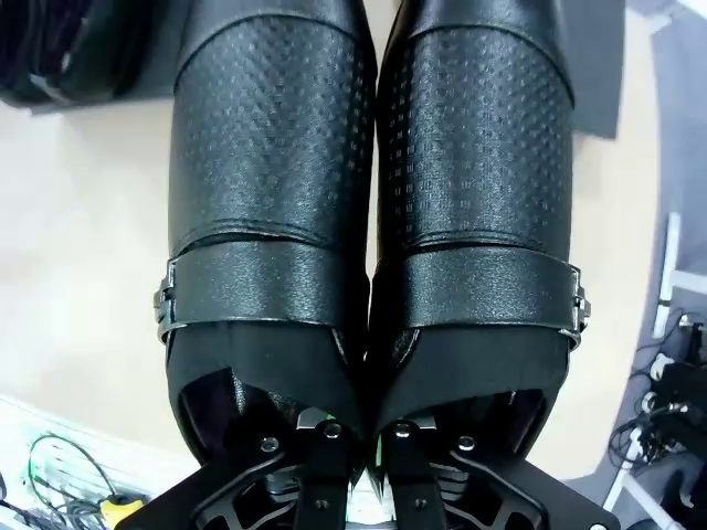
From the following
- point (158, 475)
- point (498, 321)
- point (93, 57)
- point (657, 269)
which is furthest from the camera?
point (657, 269)

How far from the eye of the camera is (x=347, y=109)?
0.372ft

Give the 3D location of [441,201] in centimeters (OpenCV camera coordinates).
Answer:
(2.4, -2.0, 10.7)

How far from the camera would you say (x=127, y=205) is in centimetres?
37.8

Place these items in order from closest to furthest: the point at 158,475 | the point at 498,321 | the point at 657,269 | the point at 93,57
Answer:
1. the point at 498,321
2. the point at 93,57
3. the point at 158,475
4. the point at 657,269

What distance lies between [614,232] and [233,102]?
41.9 cm

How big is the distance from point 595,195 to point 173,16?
45.3 cm

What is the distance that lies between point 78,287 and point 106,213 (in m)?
0.097

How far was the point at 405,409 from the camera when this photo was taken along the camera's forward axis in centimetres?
9.9

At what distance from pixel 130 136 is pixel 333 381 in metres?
0.397

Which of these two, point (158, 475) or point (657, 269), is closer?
point (158, 475)

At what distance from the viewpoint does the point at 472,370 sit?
0.314 feet

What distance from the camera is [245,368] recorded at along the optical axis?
97mm

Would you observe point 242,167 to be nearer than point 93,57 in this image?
Yes

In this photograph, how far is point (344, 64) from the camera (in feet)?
0.365

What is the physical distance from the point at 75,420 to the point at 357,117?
530 mm

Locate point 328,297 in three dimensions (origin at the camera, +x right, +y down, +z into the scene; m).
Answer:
(-0.007, 0.006, 0.104)

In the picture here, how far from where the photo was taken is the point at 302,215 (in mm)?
105

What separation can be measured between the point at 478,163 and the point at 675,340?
175.1 centimetres

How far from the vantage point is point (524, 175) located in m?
0.105

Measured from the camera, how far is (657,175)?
364mm

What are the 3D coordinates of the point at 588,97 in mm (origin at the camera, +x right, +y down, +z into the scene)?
(208, -156, 288)

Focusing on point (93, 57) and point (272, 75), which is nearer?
point (272, 75)
